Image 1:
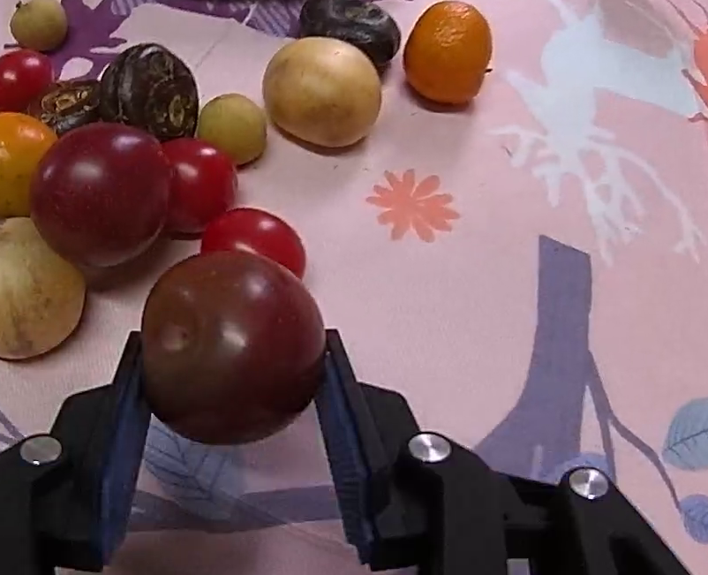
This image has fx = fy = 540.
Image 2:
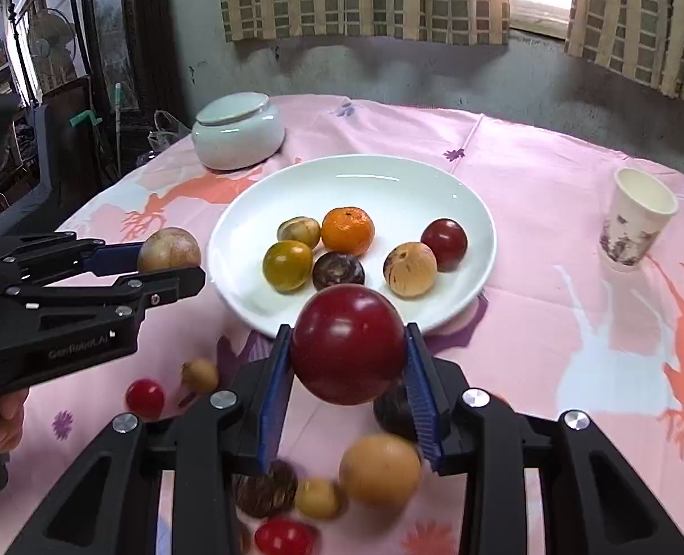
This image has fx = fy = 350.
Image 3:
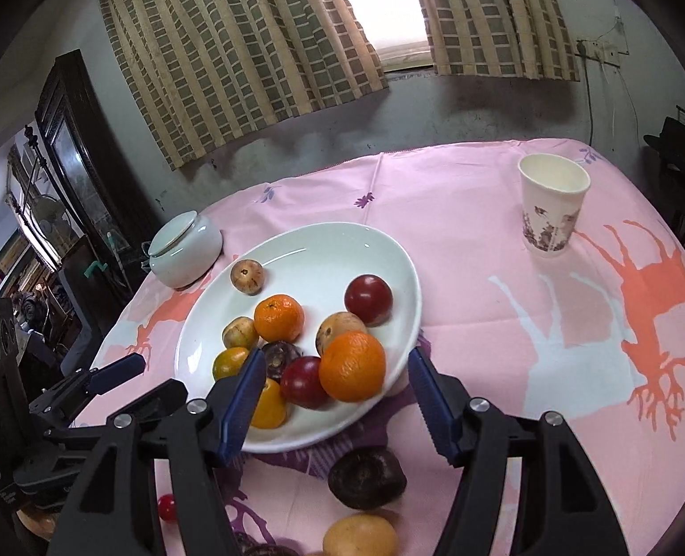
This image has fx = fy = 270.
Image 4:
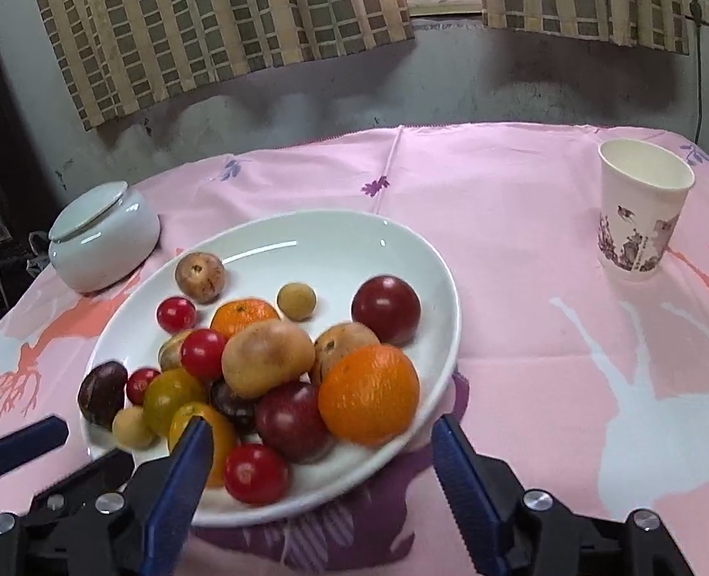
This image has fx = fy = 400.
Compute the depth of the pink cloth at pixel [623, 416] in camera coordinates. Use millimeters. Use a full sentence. The depth of the pink cloth at pixel [623, 416] is 171 mm.
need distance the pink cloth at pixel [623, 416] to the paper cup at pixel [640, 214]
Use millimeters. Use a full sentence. The straight-line distance between the pink cloth at pixel [623, 416] and the paper cup at pixel [640, 214] is 123 mm.
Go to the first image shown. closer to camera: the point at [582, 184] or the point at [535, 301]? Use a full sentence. Of the point at [582, 184] and the point at [535, 301], the camera is closer to the point at [535, 301].
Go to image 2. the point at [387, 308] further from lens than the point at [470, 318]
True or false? false
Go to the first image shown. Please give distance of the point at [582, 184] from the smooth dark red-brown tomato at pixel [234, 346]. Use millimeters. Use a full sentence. Between the point at [582, 184] and the smooth dark red-brown tomato at pixel [234, 346], the distance is 175 mm.
